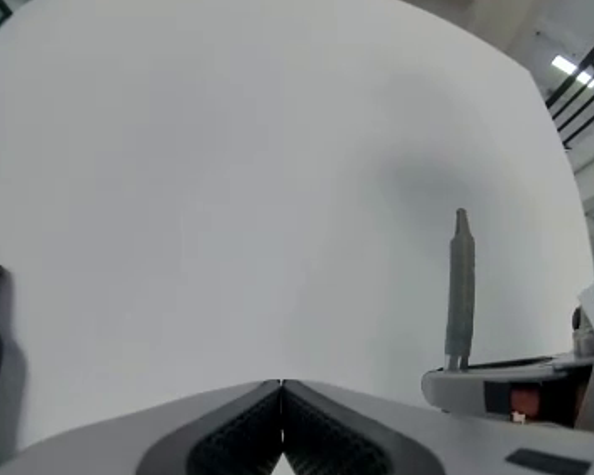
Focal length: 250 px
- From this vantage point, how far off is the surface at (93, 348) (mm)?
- 359mm
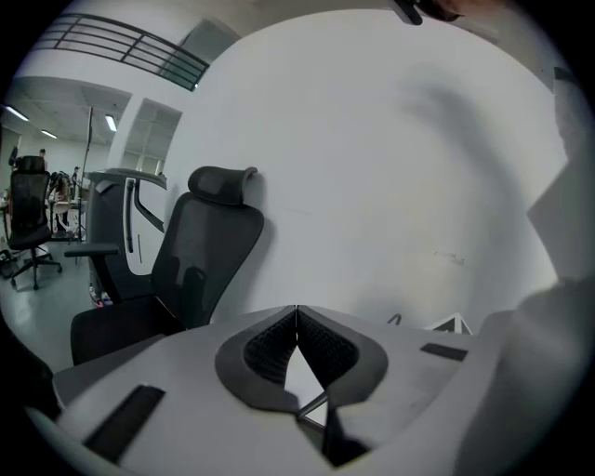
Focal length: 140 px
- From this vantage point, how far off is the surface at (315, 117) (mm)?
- 378mm
